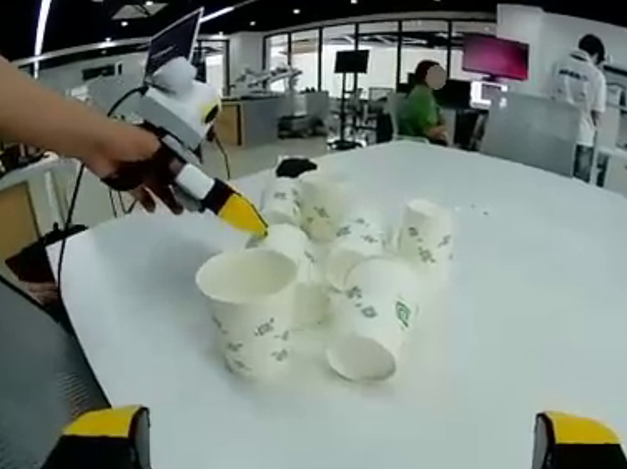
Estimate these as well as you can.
Query: Give the true size of the white paper cup located at column 376, row 308 along its longest axis. Report lengths in cm.
Result: 9.8 centimeters
Query: Is the white paper cup located at column 376, row 308's width under 7 centimeters? Answer yes or no.
Result: yes
Query: Please tell me the depth of the white paper cup located at column 376, row 308 as seen from the camera. Report lengths in cm.
Result: 24.9 centimeters
